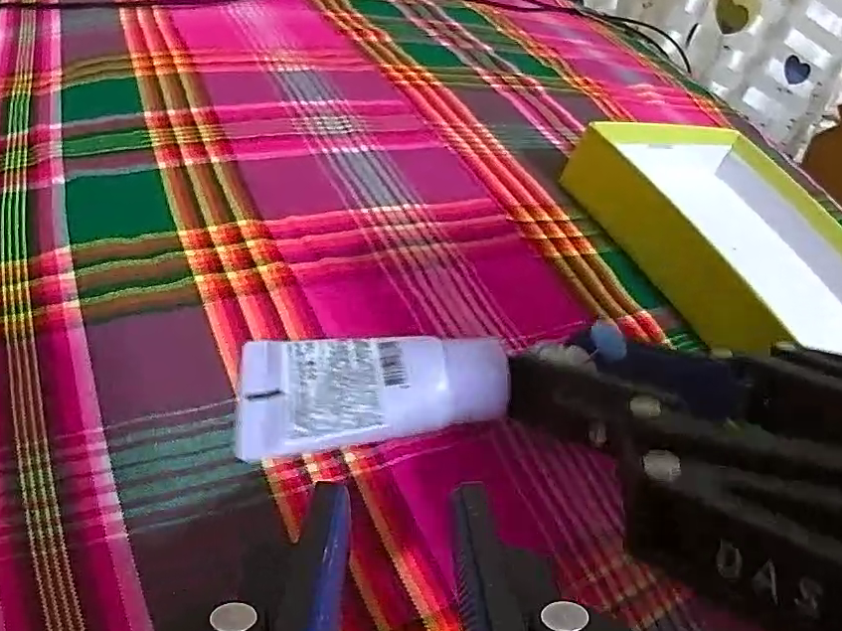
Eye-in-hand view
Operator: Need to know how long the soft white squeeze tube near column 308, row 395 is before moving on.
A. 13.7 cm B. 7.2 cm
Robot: B.
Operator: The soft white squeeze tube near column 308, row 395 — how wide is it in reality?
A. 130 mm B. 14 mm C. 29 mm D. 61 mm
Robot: C.
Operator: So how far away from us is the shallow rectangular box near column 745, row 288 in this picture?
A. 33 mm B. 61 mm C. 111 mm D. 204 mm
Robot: D.
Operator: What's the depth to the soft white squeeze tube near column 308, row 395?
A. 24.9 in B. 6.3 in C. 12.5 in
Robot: B.
